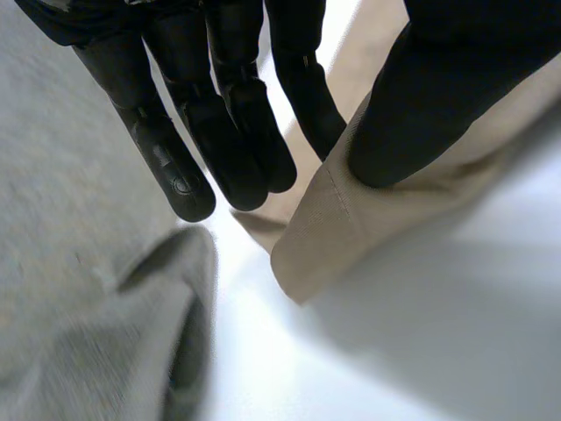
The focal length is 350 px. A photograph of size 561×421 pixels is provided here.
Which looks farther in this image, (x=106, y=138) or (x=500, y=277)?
(x=106, y=138)

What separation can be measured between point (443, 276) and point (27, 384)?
233 millimetres

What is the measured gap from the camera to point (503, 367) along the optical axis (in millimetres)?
114

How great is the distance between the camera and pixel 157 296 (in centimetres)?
30.2

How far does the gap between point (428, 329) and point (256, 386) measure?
0.11m

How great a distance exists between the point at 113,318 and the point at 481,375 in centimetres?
21.9

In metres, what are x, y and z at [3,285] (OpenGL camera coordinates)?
(-0.357, -0.093, -0.438)

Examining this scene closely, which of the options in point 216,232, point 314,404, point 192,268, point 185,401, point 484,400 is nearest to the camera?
point 484,400

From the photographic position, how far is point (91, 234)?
49.4 centimetres

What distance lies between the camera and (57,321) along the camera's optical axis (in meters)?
0.47

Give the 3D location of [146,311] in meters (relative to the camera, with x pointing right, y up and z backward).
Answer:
(-0.095, -0.070, -0.243)

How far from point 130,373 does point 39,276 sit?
329mm

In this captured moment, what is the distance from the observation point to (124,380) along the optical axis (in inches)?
8.65

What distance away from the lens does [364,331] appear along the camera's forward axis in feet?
0.54

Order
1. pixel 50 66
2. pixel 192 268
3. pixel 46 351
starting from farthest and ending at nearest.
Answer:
pixel 50 66, pixel 192 268, pixel 46 351

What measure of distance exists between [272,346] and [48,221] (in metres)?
0.41

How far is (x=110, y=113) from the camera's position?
512mm

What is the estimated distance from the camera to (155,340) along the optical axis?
0.23 meters

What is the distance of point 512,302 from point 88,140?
1.763 feet

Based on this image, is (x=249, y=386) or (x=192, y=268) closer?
(x=249, y=386)

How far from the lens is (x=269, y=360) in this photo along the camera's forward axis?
204 mm

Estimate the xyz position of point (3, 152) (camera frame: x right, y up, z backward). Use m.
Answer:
(-0.360, 0.079, -0.442)

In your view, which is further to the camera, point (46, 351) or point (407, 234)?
point (46, 351)
